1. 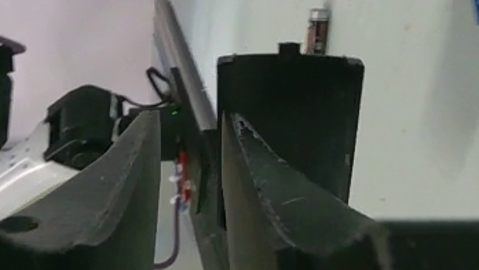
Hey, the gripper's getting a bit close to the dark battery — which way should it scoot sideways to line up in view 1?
right

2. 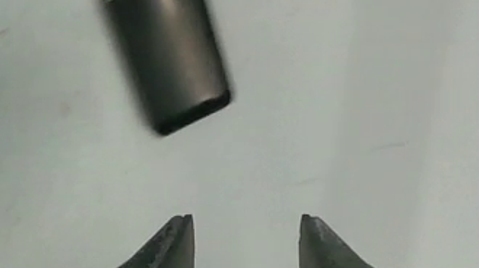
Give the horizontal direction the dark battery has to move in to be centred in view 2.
right

